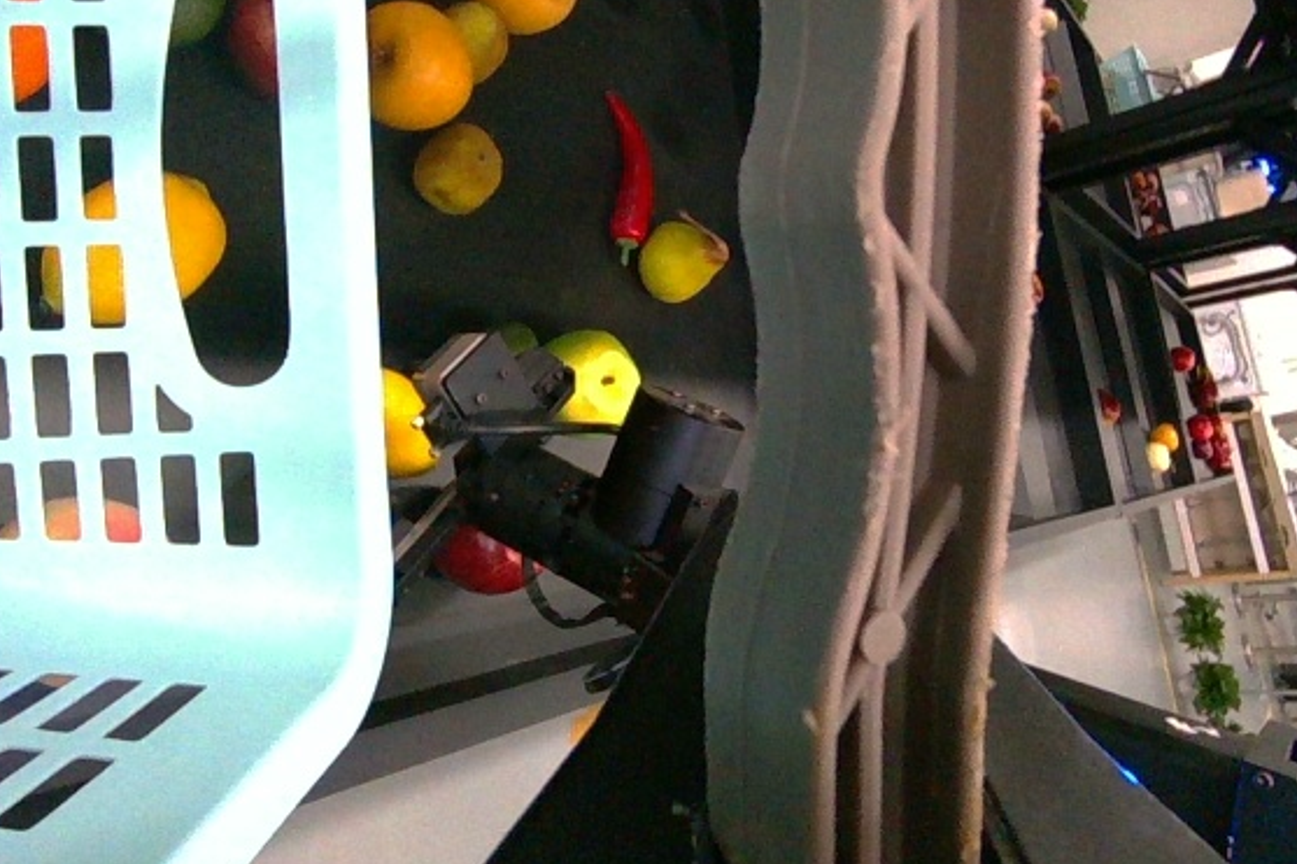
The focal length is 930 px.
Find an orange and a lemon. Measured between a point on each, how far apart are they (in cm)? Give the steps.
Orange: at (417, 52), depth ≈ 57.4 cm
Lemon: at (459, 166), depth ≈ 61.9 cm
Gap across the image ≈ 6.5 cm
Depth gap = 61.9 - 57.4 = 4.5 cm
Straight-line distance = sqrt(gap across the image^2 + depth gap^2) = sqrt(6.5^2 + 4.5^2) = 7.9 cm
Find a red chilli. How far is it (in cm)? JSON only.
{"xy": [634, 192], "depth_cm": 80.1}
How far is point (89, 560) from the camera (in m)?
0.246
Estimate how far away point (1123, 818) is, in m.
0.065
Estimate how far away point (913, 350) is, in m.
0.067
